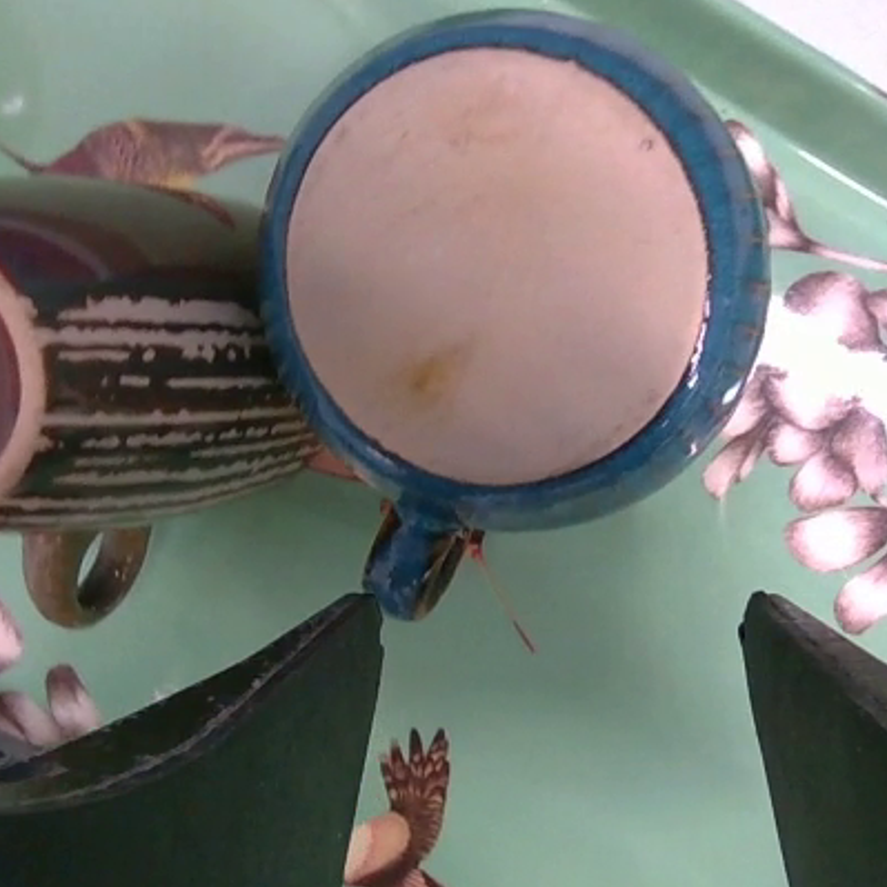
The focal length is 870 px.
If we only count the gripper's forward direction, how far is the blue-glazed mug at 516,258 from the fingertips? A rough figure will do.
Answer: 3 cm
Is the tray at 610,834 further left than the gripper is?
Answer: no
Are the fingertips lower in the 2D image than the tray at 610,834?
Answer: no
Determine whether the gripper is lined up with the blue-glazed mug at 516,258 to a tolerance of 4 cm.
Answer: no
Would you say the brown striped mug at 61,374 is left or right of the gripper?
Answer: left
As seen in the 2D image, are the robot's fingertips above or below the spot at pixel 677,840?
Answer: above
